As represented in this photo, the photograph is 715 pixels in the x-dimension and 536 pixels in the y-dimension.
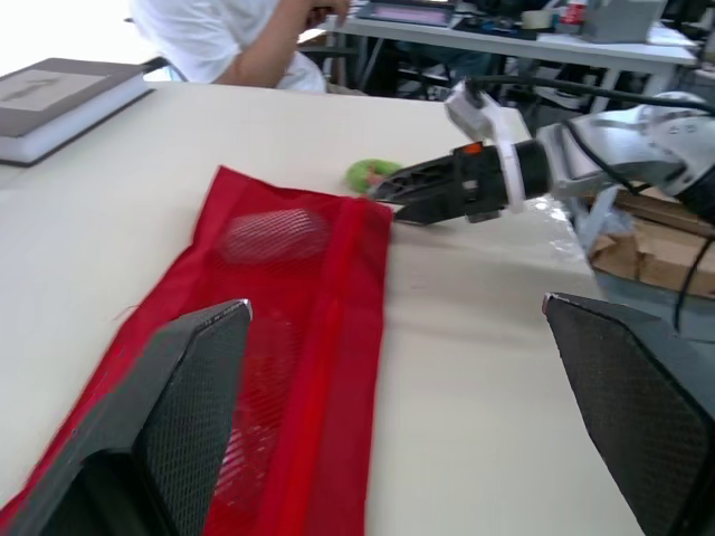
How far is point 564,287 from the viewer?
36.0cm

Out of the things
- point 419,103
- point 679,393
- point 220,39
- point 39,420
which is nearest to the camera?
point 679,393

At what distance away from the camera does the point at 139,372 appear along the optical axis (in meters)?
0.07

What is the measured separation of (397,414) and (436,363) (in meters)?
0.05

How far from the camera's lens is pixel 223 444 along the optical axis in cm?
8.3

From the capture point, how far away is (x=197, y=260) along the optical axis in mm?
347

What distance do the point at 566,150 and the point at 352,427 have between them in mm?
258

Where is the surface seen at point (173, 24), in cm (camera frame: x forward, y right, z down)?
(84.0, -36.3, -47.7)

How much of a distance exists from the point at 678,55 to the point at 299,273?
50.40 inches

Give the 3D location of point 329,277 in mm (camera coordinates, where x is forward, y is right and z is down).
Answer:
(331, -24, 6)

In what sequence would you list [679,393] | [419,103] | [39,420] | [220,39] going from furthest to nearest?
[220,39] → [419,103] → [39,420] → [679,393]

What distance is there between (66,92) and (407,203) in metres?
0.49

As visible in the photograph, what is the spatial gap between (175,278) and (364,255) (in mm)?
146

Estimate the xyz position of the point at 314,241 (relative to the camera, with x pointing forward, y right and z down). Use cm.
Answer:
(35.9, -3.8, -2.3)

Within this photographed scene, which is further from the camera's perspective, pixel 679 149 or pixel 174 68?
pixel 174 68

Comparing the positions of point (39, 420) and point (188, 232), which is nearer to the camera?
point (39, 420)

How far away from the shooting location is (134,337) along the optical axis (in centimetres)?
27.9

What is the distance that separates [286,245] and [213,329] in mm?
278

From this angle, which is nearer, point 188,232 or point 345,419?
point 345,419

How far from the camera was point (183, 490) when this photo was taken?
66 millimetres

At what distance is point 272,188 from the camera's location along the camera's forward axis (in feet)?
1.39

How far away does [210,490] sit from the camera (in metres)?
0.08

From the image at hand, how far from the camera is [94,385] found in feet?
0.83
